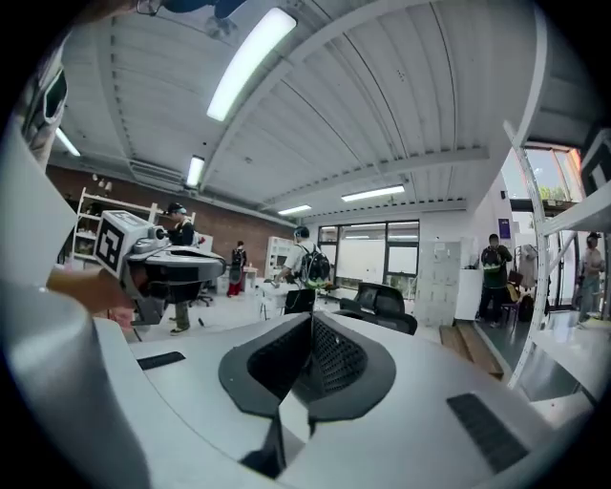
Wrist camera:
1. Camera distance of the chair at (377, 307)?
0.75 m
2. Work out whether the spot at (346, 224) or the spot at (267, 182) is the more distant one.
the spot at (346, 224)
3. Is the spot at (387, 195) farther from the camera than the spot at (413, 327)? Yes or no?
yes
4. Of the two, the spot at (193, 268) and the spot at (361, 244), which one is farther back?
the spot at (361, 244)
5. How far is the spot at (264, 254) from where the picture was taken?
5.25 m
